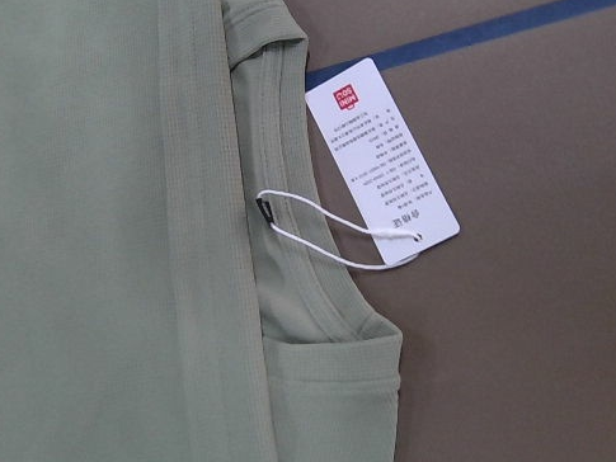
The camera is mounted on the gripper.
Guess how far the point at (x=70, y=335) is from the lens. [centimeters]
around 33.1 centimeters
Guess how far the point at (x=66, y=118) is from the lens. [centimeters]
around 33.8 centimeters
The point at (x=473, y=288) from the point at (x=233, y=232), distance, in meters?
around 0.123 meters
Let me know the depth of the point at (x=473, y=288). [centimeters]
around 28.1 centimeters
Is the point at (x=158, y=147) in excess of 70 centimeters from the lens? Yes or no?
no
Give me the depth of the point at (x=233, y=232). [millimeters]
around 306 millimeters
